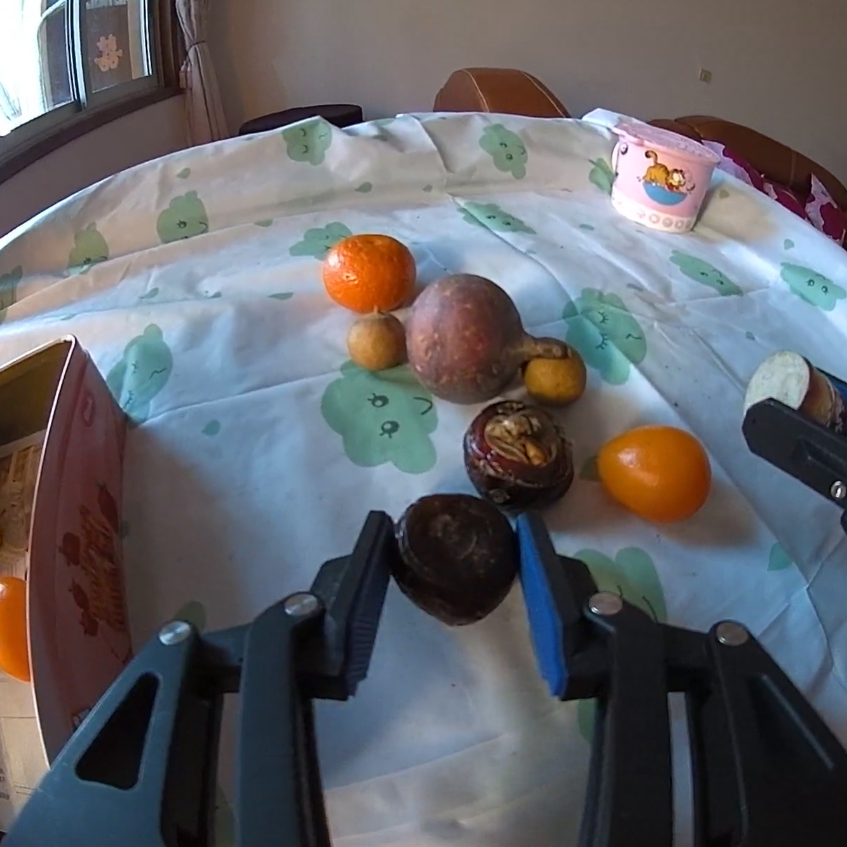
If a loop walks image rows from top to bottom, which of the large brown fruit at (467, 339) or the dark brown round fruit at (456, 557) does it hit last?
The dark brown round fruit.

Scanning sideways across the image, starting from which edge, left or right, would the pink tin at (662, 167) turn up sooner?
Right.

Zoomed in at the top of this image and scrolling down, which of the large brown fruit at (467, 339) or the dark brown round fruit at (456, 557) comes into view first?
The large brown fruit.

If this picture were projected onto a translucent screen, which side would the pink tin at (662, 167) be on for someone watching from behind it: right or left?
Left.

